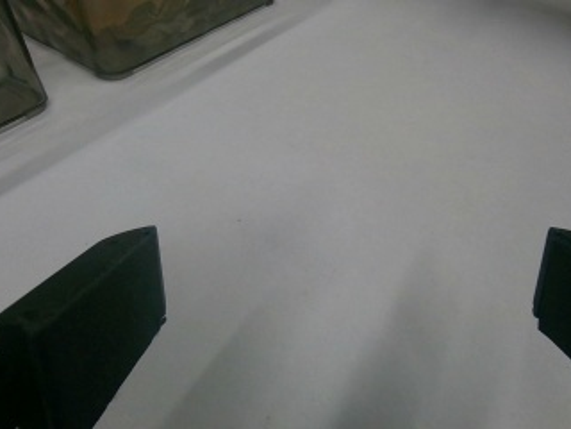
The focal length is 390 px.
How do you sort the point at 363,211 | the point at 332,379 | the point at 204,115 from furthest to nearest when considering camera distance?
the point at 204,115 → the point at 363,211 → the point at 332,379

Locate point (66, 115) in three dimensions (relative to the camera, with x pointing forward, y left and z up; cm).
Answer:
(18.3, 9.9, 4.5)

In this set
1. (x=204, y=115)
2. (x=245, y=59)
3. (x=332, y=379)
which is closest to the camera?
(x=332, y=379)

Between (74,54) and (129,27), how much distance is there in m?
0.035

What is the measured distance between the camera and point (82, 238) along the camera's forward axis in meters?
0.144

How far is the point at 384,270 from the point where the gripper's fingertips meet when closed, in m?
0.043

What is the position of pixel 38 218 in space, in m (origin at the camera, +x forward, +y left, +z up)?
(0.147, 0.090, -0.002)

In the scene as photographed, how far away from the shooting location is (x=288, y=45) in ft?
0.808

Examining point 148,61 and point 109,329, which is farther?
point 148,61

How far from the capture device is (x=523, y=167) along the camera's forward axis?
0.647 feet

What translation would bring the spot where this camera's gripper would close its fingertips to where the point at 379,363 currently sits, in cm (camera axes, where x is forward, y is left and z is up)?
(1.2, -1.3, -4.1)

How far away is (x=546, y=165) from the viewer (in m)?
0.200

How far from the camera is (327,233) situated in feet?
0.513

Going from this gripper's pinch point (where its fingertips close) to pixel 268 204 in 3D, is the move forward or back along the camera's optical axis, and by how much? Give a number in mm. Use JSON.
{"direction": "forward", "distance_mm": 50}

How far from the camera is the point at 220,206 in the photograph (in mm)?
159

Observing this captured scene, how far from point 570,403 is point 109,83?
238mm

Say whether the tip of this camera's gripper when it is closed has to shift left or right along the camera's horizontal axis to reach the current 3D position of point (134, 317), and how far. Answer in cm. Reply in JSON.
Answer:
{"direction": "left", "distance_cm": 4.6}

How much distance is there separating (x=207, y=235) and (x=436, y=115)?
0.150 metres

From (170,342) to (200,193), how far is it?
6.2cm

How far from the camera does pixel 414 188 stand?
17.8 centimetres

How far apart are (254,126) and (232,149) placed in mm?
20

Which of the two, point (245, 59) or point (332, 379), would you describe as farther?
point (245, 59)

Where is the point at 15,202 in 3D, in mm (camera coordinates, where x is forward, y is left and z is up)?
(150, 100, 4)

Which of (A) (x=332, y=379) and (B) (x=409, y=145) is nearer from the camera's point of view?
(A) (x=332, y=379)

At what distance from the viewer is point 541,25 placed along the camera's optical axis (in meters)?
0.322

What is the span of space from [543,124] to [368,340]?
0.620ft

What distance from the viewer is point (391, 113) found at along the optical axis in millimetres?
213
